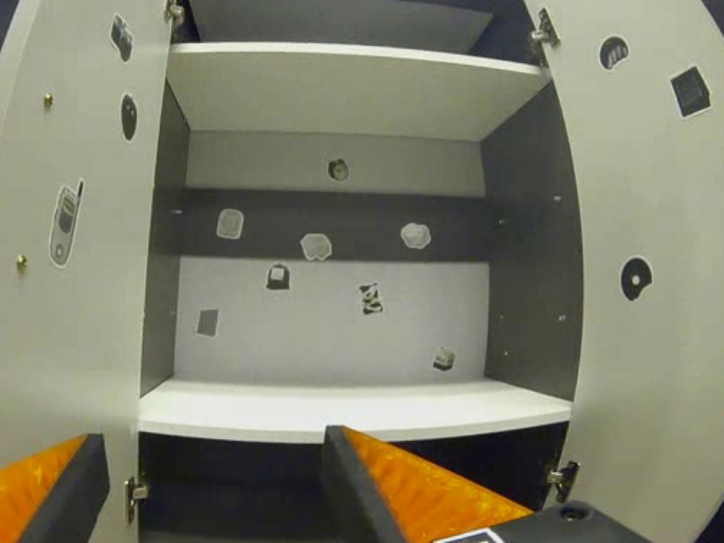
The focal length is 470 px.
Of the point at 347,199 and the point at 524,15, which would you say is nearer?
the point at 524,15

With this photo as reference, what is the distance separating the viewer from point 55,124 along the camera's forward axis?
0.191m

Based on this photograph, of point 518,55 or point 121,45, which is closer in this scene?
point 121,45

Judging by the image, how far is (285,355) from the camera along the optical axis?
2.252 ft

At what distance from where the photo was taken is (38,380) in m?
0.186

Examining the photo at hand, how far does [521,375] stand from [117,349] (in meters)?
0.529

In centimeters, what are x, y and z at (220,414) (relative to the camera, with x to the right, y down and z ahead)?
(-13.6, 17.0, 44.0)

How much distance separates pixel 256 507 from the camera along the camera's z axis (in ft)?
1.880

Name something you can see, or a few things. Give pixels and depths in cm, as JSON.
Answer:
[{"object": "white shoe cabinet", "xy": [353, 408], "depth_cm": 51.7}]

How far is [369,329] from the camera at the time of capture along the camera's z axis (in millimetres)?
713

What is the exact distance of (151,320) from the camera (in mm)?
508

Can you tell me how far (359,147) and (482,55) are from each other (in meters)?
0.279

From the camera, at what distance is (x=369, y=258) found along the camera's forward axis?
72.1cm

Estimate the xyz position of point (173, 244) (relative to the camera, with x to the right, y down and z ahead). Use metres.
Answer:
(-0.261, -0.042, 0.601)

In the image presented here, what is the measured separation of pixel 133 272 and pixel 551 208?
0.493 m

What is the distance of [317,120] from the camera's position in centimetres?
67.5

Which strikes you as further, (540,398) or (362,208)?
(362,208)

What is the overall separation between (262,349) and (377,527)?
2.000 ft
